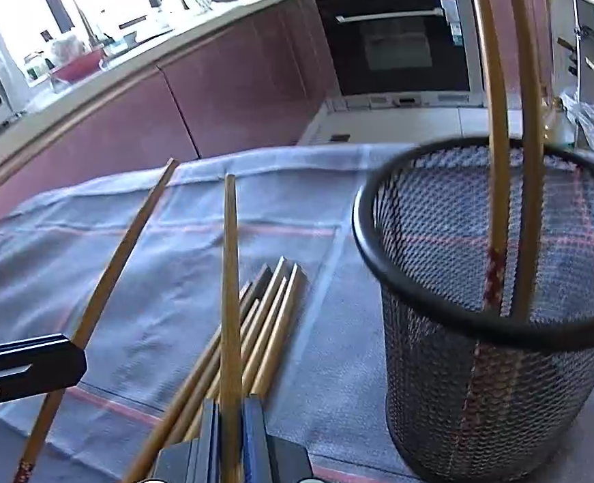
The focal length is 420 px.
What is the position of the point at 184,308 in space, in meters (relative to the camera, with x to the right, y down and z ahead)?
(-0.066, 0.039, 0.236)

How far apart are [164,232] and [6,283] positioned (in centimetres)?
16.6

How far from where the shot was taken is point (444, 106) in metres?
2.17

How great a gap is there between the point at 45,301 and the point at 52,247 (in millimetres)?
83

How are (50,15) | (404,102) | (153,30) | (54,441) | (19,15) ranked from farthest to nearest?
(404,102), (153,30), (50,15), (19,15), (54,441)

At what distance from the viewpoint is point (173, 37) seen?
42.16 inches

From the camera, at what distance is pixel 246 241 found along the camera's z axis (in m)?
0.27

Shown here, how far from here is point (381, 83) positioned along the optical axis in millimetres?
2223

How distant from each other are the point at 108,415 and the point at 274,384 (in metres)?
0.09

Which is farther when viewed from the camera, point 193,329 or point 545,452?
point 193,329

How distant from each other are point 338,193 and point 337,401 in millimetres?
162

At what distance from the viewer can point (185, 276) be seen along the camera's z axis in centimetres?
25.9

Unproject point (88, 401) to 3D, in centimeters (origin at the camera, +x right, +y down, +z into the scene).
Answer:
(-11.1, 8.4, 19.2)

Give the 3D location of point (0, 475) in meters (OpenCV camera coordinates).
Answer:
(-0.159, 0.123, 0.158)

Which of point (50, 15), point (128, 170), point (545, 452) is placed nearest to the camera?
point (545, 452)

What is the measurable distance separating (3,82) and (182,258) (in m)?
0.79

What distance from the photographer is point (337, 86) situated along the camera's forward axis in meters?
2.30

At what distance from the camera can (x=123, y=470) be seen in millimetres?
157

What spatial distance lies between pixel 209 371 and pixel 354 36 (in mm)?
2257

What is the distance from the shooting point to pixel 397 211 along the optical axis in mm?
128

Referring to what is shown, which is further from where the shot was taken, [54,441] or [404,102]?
[404,102]

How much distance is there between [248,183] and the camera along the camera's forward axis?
1.075 feet

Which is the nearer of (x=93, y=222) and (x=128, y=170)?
(x=93, y=222)
